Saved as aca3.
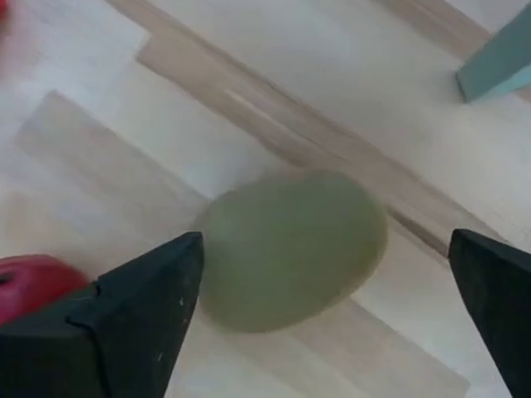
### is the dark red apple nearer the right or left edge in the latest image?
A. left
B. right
A

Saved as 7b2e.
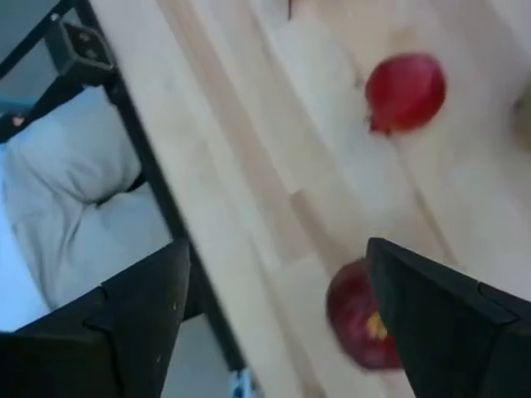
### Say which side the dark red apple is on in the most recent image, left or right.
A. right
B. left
A

